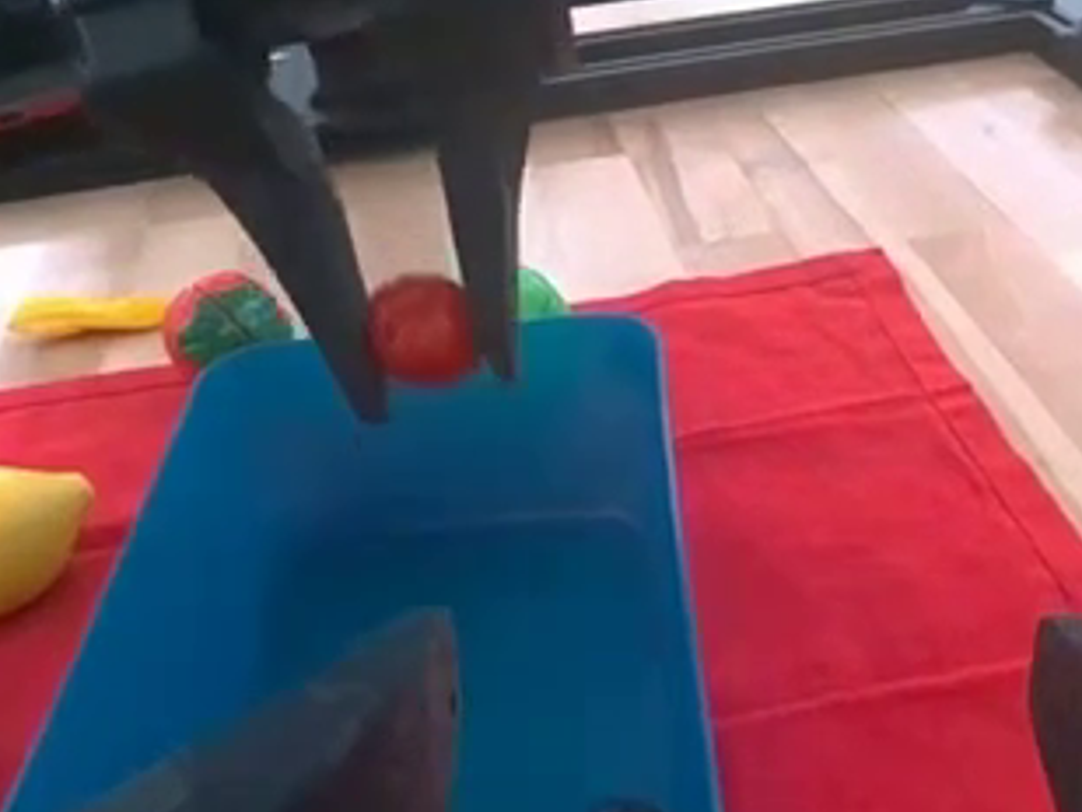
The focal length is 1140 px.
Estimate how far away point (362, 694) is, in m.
0.09
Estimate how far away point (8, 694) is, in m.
0.31
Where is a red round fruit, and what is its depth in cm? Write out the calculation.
Location: (425, 323)
Edge pixels: (413, 273), (430, 384)
Apparent size = sqrt((430 - 413)**2 + (384 - 273)**2) = 112 px
Physical size ~ 2.3 cm
Distance = focal length * physical size / apparent size = 1140 * 2.3 / 112 = 23.4 cm
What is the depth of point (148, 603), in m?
0.26
